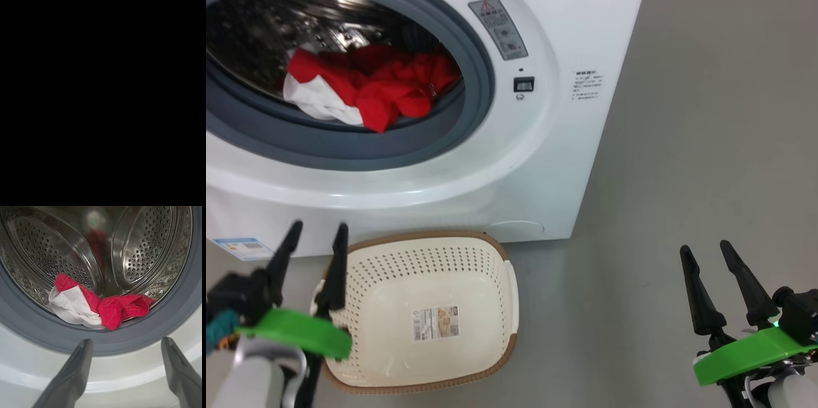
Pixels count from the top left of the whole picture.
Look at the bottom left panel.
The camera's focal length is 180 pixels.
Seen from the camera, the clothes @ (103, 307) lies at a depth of 32.4 cm.
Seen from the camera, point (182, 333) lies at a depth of 28.5 cm.
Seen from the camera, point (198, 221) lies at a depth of 22.2 cm.
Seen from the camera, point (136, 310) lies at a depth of 32.6 cm.
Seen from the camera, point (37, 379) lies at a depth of 31.1 cm.
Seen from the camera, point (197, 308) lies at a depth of 26.0 cm.
